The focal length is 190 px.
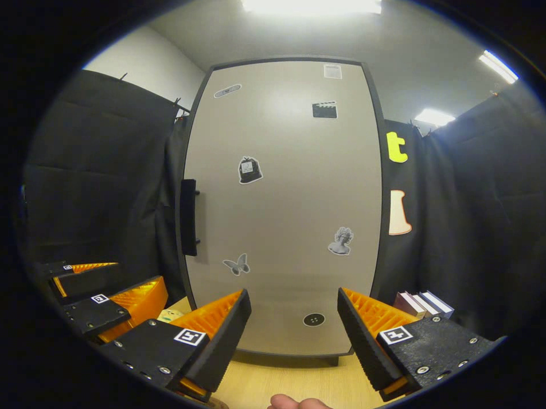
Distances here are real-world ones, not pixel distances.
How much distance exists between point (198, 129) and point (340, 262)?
1.258ft

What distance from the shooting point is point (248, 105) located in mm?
299

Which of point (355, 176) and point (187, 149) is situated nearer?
point (355, 176)

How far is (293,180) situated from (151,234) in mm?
917

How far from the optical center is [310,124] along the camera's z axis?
27.6 centimetres

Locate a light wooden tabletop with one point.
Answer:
(292, 382)

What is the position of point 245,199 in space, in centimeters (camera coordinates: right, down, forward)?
(-4.6, -0.9, 30.0)

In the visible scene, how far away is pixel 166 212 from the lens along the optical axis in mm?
905

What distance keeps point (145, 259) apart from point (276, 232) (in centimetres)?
87.4

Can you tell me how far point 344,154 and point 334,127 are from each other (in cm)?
5.7

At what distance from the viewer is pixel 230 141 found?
305 millimetres

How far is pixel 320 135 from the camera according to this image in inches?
10.74

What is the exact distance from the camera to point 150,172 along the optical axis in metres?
0.881

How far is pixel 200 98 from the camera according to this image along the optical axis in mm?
320

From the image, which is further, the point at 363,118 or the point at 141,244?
the point at 141,244

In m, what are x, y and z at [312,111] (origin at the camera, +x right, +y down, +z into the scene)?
(0.063, -0.184, 0.275)

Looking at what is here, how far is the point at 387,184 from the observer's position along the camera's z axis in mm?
247
